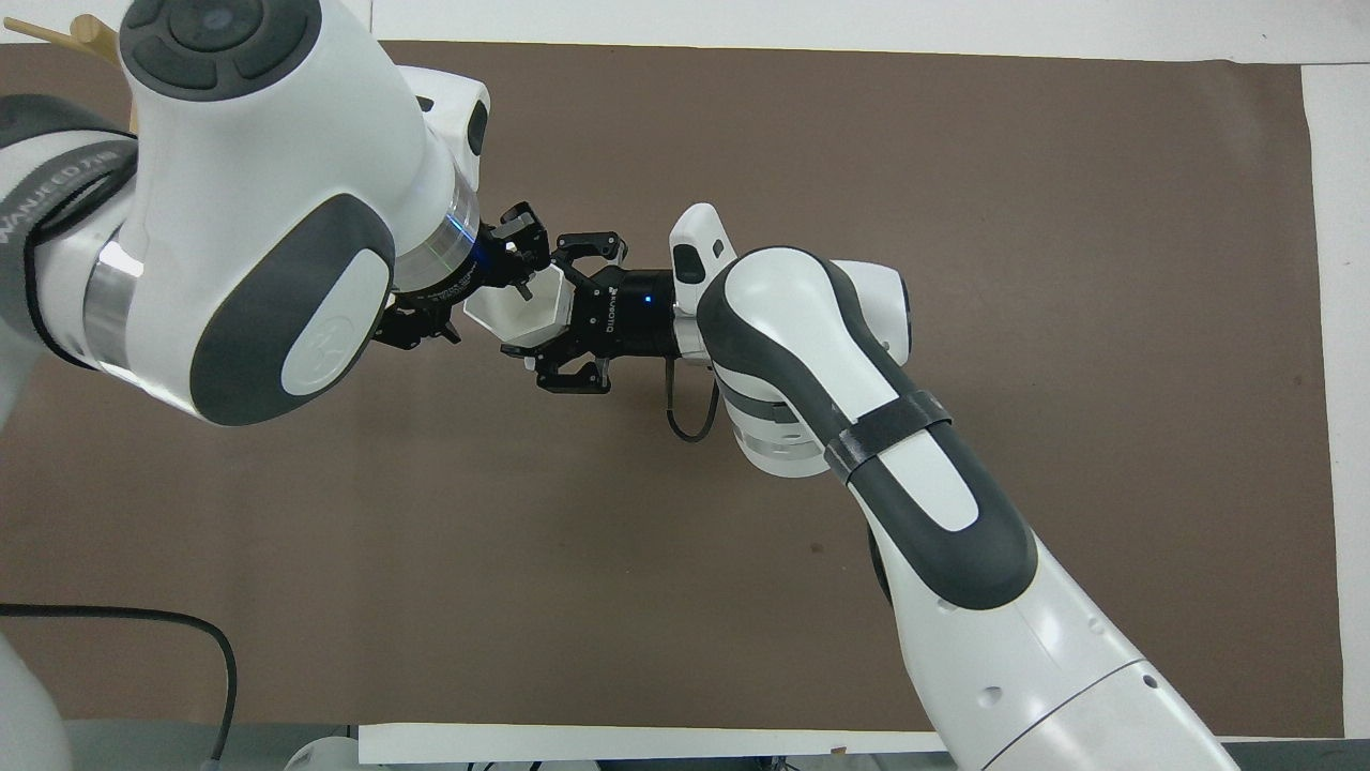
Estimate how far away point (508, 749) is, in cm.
81.5
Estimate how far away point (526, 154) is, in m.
0.88
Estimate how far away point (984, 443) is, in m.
0.85
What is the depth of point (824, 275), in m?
0.44
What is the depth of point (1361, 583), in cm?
84.0
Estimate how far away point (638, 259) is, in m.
0.86
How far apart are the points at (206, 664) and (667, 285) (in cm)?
68.1
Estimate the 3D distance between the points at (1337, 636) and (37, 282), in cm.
118.0
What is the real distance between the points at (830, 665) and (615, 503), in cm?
30.2
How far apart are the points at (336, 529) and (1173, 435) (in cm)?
97.1
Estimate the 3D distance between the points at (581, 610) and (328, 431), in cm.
35.9
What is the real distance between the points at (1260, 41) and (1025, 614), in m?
0.93
